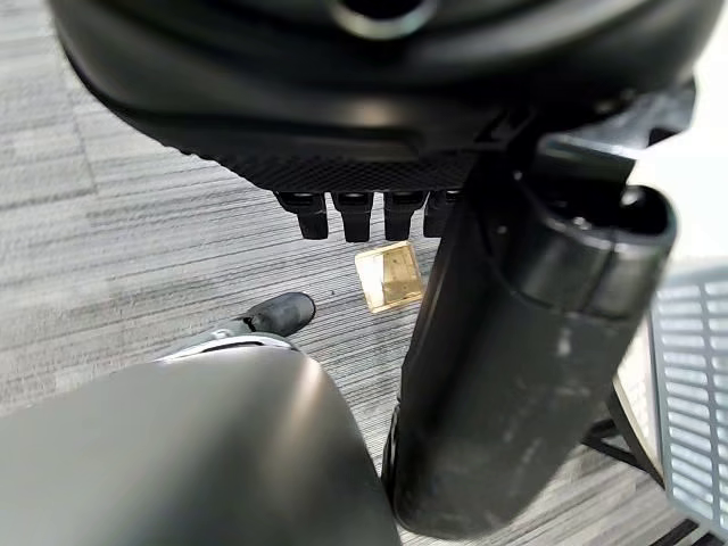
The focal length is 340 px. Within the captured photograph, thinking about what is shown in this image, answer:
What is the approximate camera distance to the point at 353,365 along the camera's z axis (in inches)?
23.63

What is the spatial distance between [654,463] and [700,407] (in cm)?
8.4

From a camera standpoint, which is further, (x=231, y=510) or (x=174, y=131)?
(x=231, y=510)

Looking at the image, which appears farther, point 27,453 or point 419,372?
point 27,453

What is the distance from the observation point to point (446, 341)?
6.3cm

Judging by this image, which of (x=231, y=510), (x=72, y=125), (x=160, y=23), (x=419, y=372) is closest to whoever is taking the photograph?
(x=160, y=23)

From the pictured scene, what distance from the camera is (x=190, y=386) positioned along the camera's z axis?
0.416ft

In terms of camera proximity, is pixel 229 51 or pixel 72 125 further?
pixel 72 125

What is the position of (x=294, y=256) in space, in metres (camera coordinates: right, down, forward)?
(-0.148, -0.051, 0.579)

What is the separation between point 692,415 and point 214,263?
0.604m

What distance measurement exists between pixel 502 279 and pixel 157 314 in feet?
1.957

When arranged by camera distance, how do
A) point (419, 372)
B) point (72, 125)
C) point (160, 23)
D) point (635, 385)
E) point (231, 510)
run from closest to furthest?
point (160, 23) < point (419, 372) < point (231, 510) < point (635, 385) < point (72, 125)

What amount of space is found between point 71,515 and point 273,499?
0.052 m

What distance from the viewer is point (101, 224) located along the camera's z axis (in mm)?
513

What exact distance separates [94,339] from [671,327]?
70.5cm

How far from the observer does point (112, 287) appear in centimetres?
51.4

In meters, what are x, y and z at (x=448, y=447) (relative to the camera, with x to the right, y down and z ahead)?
(0.014, 0.033, 0.070)

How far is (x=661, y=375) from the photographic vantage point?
0.997 ft

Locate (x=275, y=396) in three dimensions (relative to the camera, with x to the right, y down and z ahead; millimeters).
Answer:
(-34, 35, 110)

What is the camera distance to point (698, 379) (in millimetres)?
275

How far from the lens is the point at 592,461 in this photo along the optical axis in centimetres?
74.5

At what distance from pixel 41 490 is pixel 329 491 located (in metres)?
0.087

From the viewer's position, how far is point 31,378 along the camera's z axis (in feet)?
1.610
